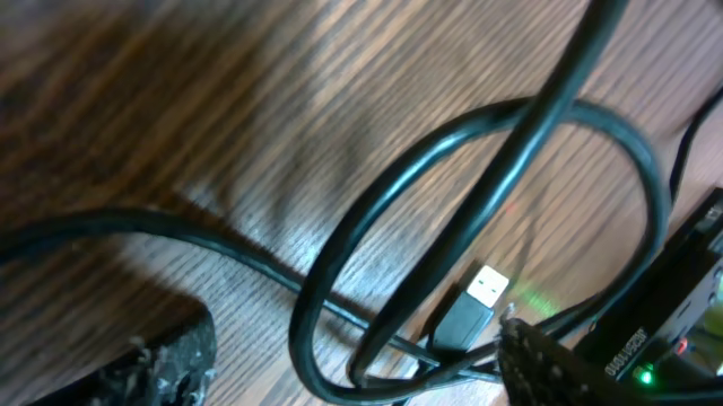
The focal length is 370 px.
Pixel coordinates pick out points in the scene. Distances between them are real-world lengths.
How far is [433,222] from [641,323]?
0.210 metres

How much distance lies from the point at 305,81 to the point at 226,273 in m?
0.051

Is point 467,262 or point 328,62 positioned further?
point 467,262

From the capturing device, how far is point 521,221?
0.152 metres

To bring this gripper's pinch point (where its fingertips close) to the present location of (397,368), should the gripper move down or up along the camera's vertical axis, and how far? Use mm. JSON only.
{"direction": "down", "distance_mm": 34}

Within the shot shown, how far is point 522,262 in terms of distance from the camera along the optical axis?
0.546ft

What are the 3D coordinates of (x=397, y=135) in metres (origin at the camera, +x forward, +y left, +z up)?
(0.103, -0.010, 0.019)

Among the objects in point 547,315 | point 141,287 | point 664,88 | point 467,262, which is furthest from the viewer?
point 547,315

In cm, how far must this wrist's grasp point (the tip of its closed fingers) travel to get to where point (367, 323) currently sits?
3.1

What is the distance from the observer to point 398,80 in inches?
3.76

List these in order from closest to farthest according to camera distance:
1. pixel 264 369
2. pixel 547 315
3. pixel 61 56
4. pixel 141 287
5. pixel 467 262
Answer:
1. pixel 61 56
2. pixel 141 287
3. pixel 264 369
4. pixel 467 262
5. pixel 547 315

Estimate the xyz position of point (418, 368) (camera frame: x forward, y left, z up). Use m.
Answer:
(0.156, -0.024, -0.070)

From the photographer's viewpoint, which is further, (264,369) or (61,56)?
(264,369)

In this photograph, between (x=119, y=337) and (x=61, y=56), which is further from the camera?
(x=119, y=337)

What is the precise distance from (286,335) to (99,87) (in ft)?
0.265

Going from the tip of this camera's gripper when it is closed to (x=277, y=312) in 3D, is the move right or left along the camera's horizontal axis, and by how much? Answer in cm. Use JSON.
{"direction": "left", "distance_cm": 2.4}

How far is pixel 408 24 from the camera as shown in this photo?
0.297ft

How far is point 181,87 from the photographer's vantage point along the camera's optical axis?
0.072 meters

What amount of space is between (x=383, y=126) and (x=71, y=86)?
2.62 inches

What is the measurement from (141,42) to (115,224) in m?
0.035

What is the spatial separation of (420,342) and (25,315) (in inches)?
4.93

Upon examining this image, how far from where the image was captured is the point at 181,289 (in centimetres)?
8.9

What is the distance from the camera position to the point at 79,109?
0.065 metres

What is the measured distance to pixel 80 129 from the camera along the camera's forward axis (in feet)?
0.217

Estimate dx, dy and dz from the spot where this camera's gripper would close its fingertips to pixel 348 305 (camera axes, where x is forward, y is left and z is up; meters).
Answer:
(0.025, 0.004, 0.000)

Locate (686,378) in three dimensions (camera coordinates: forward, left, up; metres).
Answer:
(0.226, -0.201, -0.109)

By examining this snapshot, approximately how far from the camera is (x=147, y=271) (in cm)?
8.3
